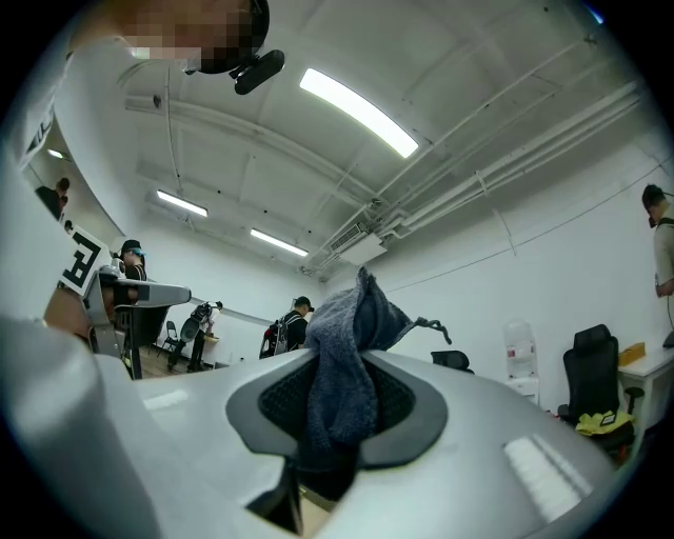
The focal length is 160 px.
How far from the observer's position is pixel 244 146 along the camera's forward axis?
1.752 metres

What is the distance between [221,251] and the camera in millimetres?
3539

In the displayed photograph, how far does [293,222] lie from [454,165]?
3049 mm

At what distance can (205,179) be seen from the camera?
2307 millimetres

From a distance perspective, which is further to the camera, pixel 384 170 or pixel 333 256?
pixel 333 256

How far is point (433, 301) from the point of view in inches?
76.53

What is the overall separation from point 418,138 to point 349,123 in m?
0.951

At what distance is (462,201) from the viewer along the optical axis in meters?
1.520

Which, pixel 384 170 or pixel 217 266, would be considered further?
pixel 217 266

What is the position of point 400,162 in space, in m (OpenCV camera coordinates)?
(0.930, -1.575, 2.012)

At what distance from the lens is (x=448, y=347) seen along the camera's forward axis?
5.044 ft

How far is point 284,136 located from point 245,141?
562 millimetres

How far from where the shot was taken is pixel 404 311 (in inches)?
90.59

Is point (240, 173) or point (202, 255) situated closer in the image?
point (240, 173)

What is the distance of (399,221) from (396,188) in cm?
67.4

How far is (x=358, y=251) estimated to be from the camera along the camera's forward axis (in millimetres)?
2993

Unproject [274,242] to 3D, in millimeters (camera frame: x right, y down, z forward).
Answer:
(-1245, -505, 2950)

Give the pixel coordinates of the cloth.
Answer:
(342,346)
